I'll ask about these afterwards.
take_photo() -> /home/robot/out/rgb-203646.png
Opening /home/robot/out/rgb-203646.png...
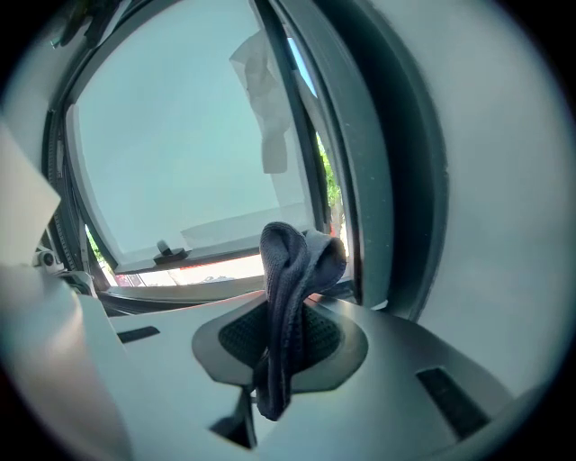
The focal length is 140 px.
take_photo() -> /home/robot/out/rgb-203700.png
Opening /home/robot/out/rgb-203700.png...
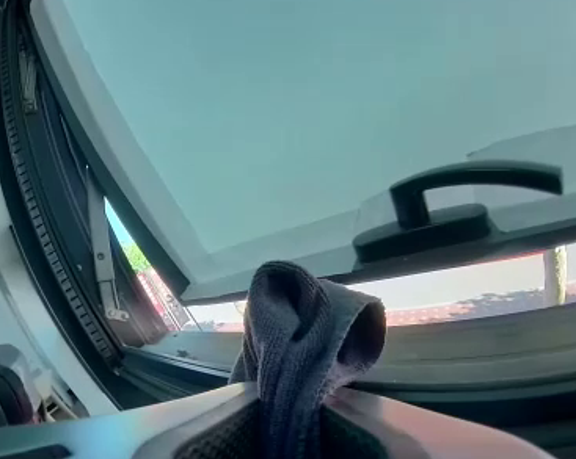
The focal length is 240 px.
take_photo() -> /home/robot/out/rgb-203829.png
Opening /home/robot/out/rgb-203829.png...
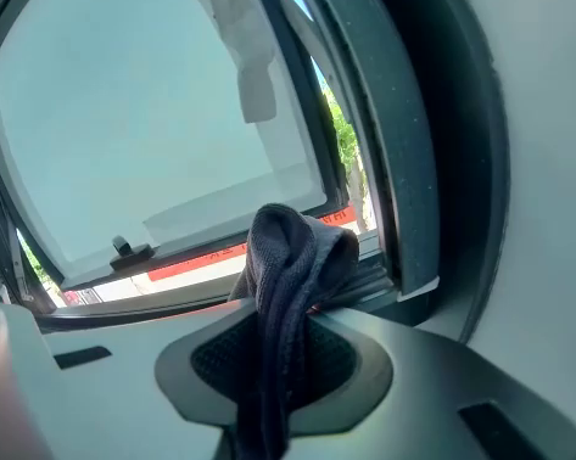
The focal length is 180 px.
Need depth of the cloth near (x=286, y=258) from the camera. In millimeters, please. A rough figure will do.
93 mm
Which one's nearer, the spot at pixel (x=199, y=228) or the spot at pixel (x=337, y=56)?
the spot at pixel (x=337, y=56)
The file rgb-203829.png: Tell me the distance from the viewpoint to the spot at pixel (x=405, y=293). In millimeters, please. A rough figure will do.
108 mm
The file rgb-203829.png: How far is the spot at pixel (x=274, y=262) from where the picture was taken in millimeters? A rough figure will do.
91 mm
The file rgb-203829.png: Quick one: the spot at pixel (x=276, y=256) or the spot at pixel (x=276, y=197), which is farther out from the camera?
the spot at pixel (x=276, y=197)
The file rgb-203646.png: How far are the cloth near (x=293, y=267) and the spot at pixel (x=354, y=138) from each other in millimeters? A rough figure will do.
92 mm
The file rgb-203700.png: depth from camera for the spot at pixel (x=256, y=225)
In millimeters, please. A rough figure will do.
305 mm
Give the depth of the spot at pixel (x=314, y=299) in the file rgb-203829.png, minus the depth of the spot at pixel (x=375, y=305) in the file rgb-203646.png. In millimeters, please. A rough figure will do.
-20 mm
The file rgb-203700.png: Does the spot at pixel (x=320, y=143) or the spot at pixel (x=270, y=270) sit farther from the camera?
the spot at pixel (x=320, y=143)
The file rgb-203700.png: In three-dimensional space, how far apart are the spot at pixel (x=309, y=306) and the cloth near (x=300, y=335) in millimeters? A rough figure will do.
13 mm
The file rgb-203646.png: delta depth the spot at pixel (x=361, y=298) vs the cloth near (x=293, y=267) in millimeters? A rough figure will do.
23 mm
